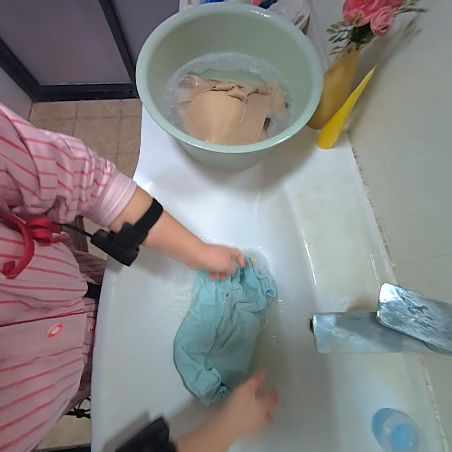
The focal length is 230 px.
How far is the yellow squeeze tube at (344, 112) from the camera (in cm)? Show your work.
Edge pixels: (375, 66), (325, 149)
Physical span ≈ 17.7 cm
Span in the image = √((375 - 325)² + (149 - 66)²) = 97 px
Depth = focal length · physical span / span in the image = 230 · 17.7 / 97 = 42.0 cm
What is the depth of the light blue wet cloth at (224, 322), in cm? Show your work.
Edge pixels: (246, 255), (195, 397)
Physical span ≈ 31.6 cm
Span in the image = √((246 - 195)² + (397 - 255)²) = 151 px
Depth = focal length · physical span / span in the image = 230 · 31.6 / 151 = 48.1 cm
